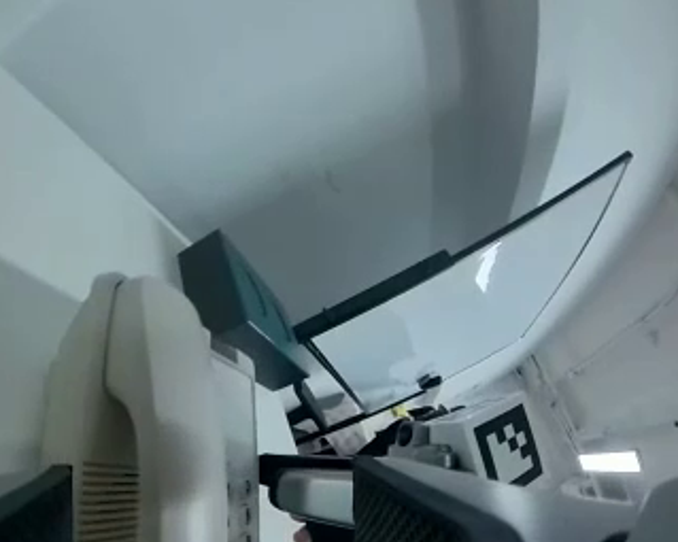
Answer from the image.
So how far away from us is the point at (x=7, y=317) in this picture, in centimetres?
Roughly 10.9 cm from the viewpoint.
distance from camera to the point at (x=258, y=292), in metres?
Approximately 0.427 m.
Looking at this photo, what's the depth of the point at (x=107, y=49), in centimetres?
Roughly 34.8 cm.
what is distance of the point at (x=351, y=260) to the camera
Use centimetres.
It's 103.1 cm away.
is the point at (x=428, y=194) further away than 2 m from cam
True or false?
false
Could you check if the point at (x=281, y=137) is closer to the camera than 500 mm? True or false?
false
